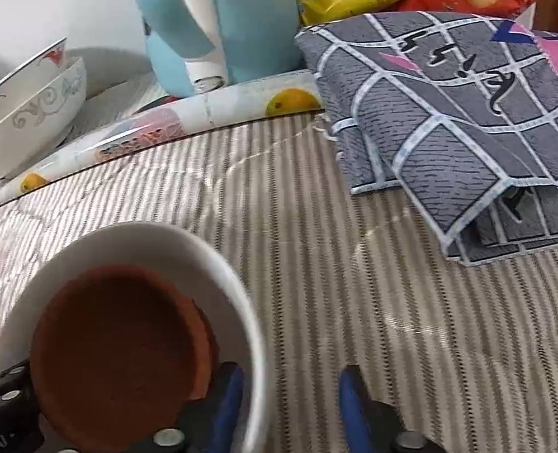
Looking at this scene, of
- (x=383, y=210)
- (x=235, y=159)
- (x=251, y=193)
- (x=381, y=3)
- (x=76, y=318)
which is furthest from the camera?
(x=381, y=3)

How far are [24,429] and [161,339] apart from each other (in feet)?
0.202

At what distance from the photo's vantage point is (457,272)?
0.156 m

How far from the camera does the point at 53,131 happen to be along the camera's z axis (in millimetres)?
286

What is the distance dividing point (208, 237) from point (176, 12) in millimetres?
148

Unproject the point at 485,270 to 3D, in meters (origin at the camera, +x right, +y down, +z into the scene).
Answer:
(0.106, 0.019, 0.154)

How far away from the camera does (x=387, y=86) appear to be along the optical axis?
0.157 metres

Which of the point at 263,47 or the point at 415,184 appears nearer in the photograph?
the point at 415,184

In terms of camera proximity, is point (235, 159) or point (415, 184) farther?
point (235, 159)

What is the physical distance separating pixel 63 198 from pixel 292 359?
9.56 inches

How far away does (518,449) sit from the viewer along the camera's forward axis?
0.097 meters

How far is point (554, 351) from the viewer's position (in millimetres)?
120

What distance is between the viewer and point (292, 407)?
13.0cm

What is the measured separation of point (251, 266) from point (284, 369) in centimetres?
5.8

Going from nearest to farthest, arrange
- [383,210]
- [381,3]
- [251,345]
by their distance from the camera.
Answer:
[251,345]
[383,210]
[381,3]

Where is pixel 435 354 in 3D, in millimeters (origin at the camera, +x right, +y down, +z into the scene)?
(70, 55, 134)

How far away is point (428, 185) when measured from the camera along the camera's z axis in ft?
0.443

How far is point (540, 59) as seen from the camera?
0.168m

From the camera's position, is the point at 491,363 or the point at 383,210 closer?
the point at 491,363

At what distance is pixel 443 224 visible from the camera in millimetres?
130

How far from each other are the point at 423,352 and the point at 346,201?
95mm

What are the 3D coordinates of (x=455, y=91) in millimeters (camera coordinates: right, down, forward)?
(104, -86, 178)

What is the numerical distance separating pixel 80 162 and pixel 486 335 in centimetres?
31.5
